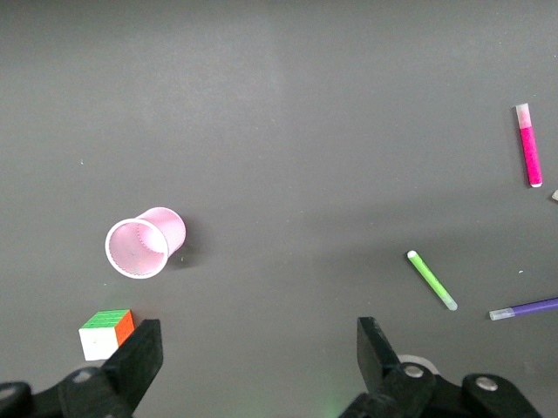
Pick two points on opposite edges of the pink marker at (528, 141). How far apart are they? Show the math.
Real span: about 13.1 cm
Opposite edges: (522, 104), (536, 186)
Apparent span = sqrt((536 - 522)^2 + (186 - 104)^2) = 83 px
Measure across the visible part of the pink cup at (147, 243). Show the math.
Real span: about 12.5 cm
Opposite edges: (110, 262), (184, 225)
Apparent span = sqrt((184 - 110)^2 + (262 - 225)^2) = 83 px
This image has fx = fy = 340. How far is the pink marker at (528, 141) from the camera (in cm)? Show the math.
Distance = focal length * real span / apparent span = 340 * 13.1 / 83 = 53.7 cm
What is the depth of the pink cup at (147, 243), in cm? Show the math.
Distance = focal length * real span / apparent span = 340 * 12.5 / 83 = 51.2 cm
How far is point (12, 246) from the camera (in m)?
0.59
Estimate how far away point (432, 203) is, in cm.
55.0
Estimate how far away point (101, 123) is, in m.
0.54
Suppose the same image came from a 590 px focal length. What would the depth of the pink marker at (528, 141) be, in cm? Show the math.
Distance = focal length * real span / apparent span = 590 * 13.1 / 83 = 93.1 cm
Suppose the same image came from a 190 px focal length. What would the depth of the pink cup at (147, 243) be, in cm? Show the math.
Distance = focal length * real span / apparent span = 190 * 12.5 / 83 = 28.6 cm
